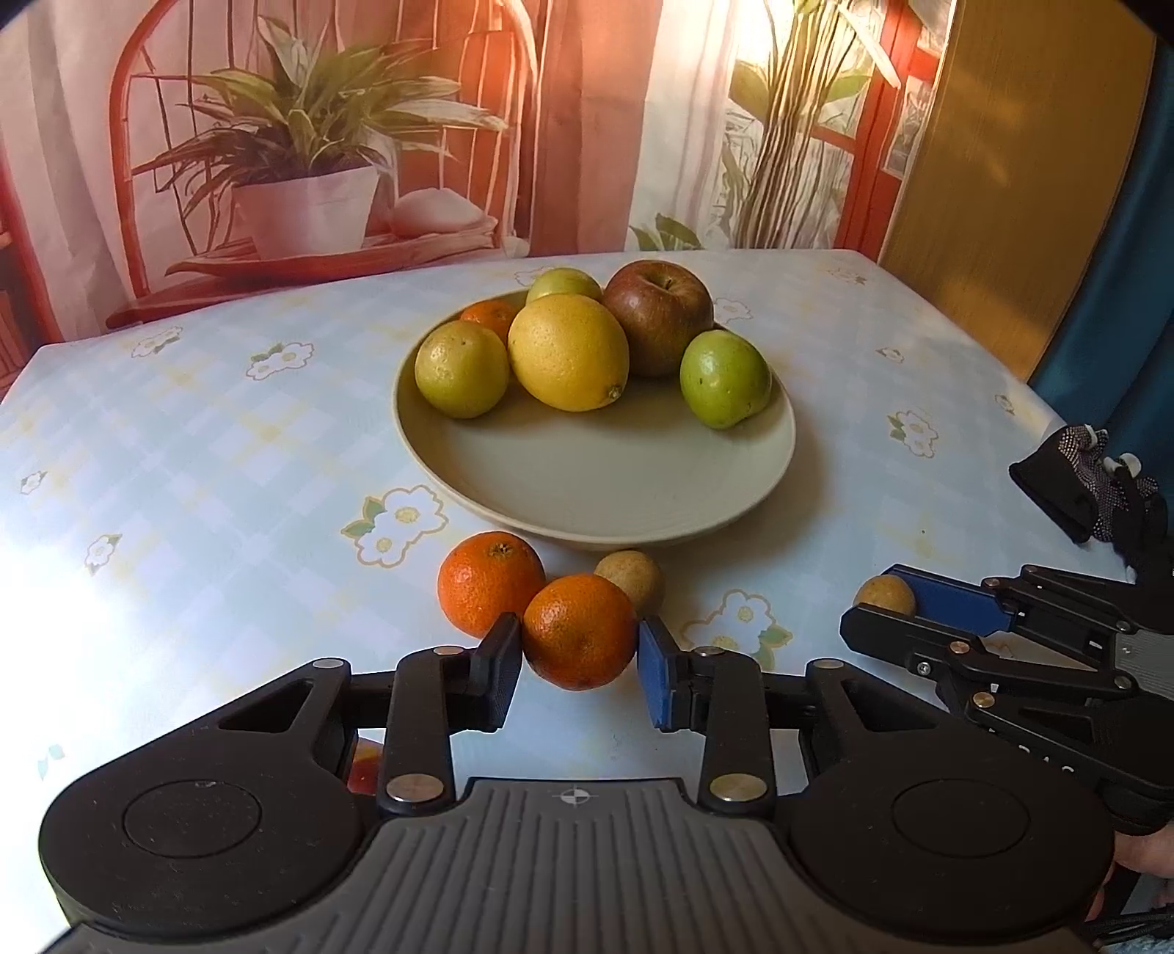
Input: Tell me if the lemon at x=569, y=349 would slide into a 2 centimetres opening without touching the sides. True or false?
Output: False
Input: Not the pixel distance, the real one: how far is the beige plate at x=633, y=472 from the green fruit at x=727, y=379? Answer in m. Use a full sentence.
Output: The green fruit at x=727, y=379 lies at a distance from the beige plate at x=633, y=472 of about 0.063 metres.
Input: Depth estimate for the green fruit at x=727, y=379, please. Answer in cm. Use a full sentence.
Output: In camera coordinates, the green fruit at x=727, y=379 has a depth of 24.9 centimetres.
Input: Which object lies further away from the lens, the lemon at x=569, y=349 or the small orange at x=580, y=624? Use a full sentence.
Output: Measured from the camera, the farther of the lemon at x=569, y=349 and the small orange at x=580, y=624 is the lemon.
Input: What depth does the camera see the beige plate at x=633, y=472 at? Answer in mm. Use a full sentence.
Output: Looking through the camera, the beige plate at x=633, y=472 is about 253 millimetres away.
